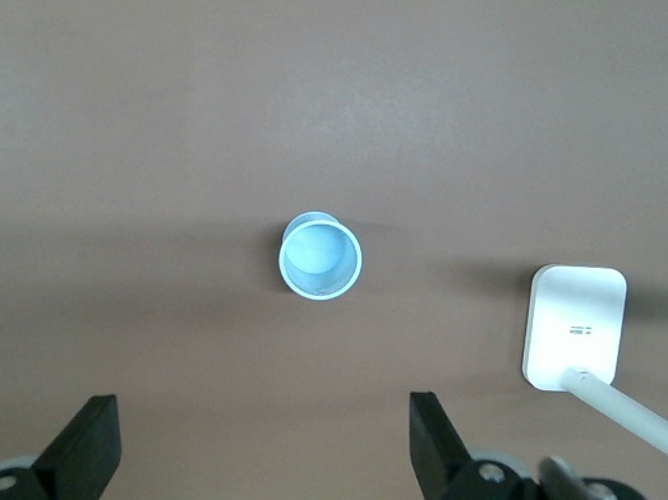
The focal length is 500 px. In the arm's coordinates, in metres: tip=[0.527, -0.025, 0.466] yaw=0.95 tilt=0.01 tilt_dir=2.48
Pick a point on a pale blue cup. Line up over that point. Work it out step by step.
Pale blue cup: pixel (282, 259)
Going straight down, the gripper lands at: (284, 233)
Error right in the image ≈ -0.001 m
Error up in the image ≈ -0.022 m
Image right, in the arm's axes = (cos(yaw), sin(yaw)) = (cos(0.95), sin(0.95)) = (0.582, 0.813)
Image up, in the arm's axes = (-sin(yaw), cos(yaw)) = (-0.813, 0.582)
Move = error right × image right + error up × image up = -0.001 × (0.582, 0.813) + (-0.022) × (-0.813, 0.582) = (0.017, -0.014) m
Target = tip + move = (0.527, -0.025) + (0.017, -0.014) = (0.544, -0.039) m
Length of the move = √(0.017² + (-0.014)²) = 0.022 m
Lined up already (within 0.02 m)? 0.022 ≥ 0.02, so no
